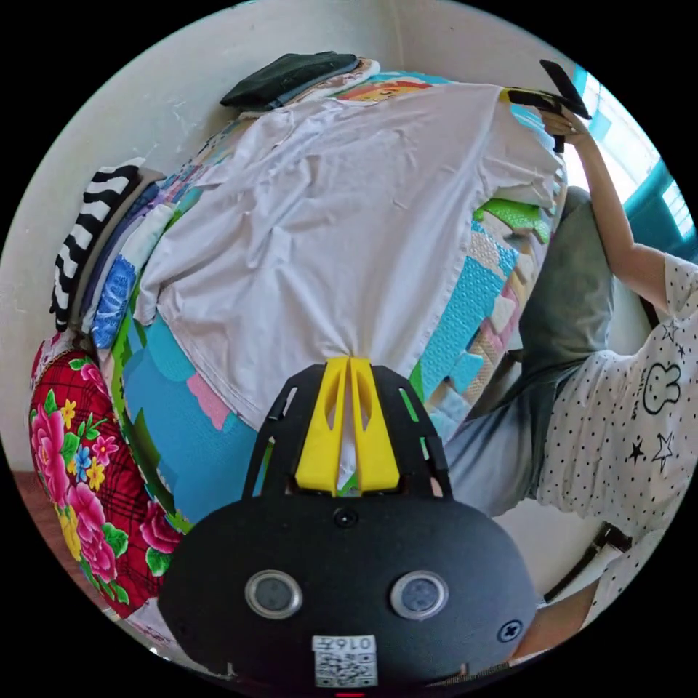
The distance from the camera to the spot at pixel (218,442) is 23.4 centimeters.
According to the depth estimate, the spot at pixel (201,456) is 23.4 centimeters from the camera.
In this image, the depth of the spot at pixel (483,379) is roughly 24.9 centimeters.
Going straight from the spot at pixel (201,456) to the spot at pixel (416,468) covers 32.3 centimeters.
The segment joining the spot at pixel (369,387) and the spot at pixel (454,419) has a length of 20.6 centimeters.
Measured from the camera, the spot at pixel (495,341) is 23.4 centimeters away.
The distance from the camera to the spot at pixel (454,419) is 24.6 centimeters.
